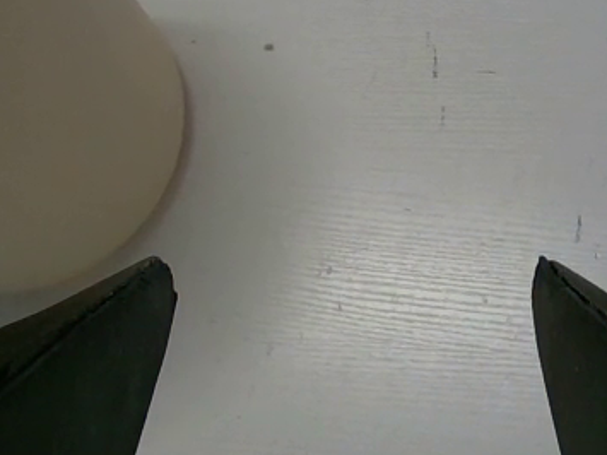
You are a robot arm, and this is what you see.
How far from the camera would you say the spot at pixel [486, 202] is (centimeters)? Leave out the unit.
37.6
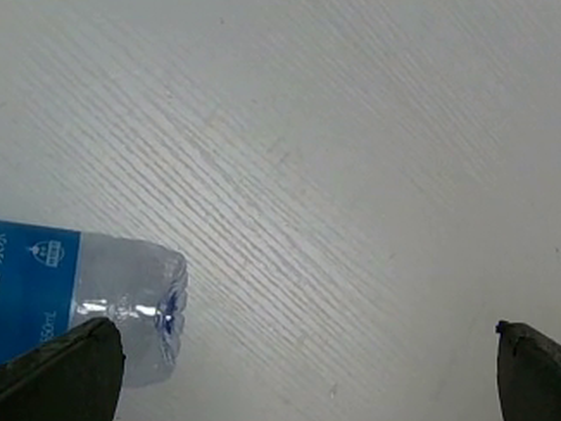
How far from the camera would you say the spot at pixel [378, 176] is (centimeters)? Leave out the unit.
36.9
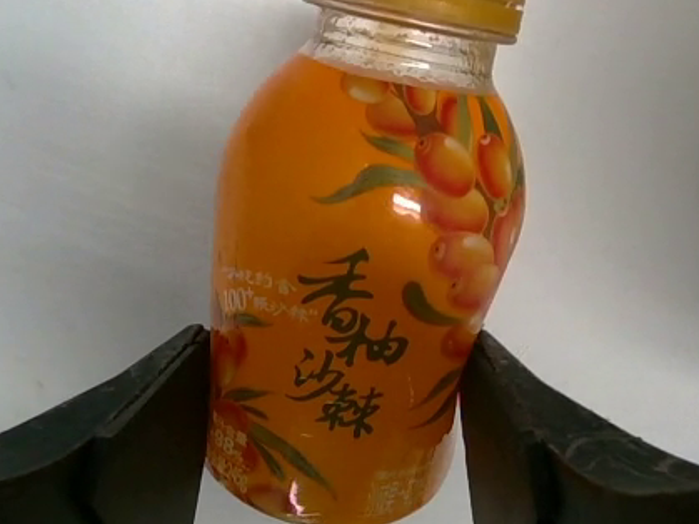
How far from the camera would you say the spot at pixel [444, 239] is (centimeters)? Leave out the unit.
9.8
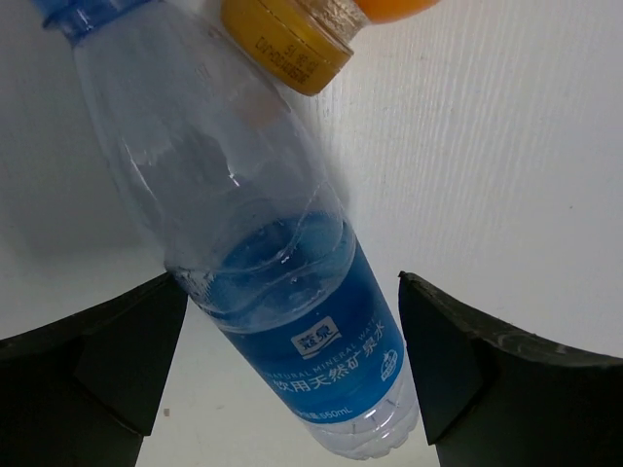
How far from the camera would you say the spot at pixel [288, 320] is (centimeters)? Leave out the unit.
12.0
